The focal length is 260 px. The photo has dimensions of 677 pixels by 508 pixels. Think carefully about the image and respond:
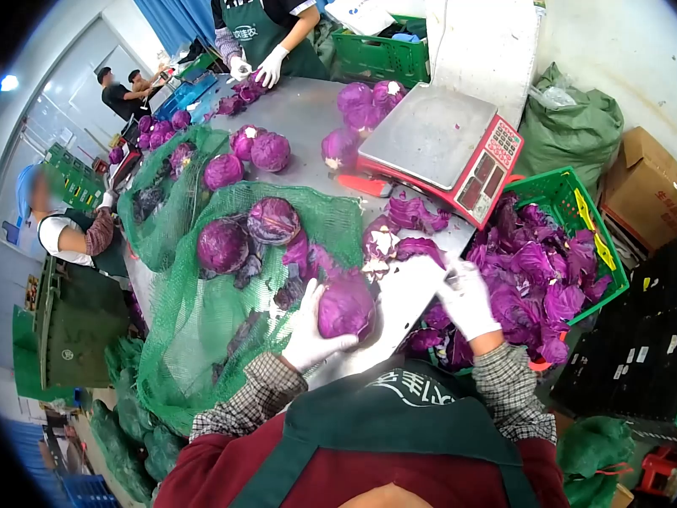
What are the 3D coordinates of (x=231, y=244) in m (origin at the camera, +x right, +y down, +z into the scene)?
(-0.244, -0.021, 0.554)

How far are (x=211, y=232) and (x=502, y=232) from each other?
684 millimetres

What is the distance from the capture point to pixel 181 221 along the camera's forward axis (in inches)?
25.61

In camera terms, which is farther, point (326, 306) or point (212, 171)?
point (212, 171)

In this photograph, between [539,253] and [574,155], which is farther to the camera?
[574,155]

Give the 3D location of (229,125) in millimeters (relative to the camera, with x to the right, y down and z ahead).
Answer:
(-482, -551, 952)

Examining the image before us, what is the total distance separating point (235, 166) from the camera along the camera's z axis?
2.249ft

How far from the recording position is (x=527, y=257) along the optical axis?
0.470 meters

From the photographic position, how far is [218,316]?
62.2 cm

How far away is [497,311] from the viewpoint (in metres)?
0.447

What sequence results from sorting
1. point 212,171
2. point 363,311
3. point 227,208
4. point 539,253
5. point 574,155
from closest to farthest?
point 363,311 < point 539,253 < point 227,208 < point 212,171 < point 574,155

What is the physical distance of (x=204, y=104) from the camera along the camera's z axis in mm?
1131

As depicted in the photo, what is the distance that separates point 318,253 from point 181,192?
1.542 ft

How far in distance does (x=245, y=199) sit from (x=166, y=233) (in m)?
0.289

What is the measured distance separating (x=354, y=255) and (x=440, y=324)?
22.9 cm

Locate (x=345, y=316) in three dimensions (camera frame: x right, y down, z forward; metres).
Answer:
(0.011, 0.099, 0.404)

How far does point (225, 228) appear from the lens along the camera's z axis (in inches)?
21.96

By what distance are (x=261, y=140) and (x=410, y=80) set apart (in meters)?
0.970

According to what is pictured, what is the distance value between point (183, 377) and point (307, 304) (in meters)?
0.405

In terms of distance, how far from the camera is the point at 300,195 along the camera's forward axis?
627 millimetres

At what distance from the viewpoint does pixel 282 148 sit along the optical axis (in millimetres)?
655

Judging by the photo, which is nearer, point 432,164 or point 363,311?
point 363,311

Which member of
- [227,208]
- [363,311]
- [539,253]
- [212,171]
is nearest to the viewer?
[363,311]
